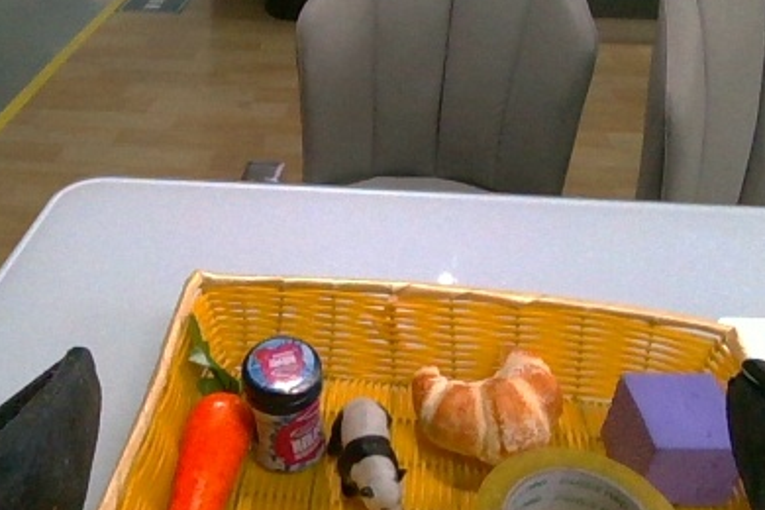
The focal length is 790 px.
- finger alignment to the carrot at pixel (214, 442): Left: 80 mm; down: 281 mm
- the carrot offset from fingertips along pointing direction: 260 mm
